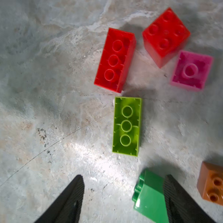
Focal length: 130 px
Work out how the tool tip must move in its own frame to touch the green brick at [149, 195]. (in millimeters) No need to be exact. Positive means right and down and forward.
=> (30, 50, 21)
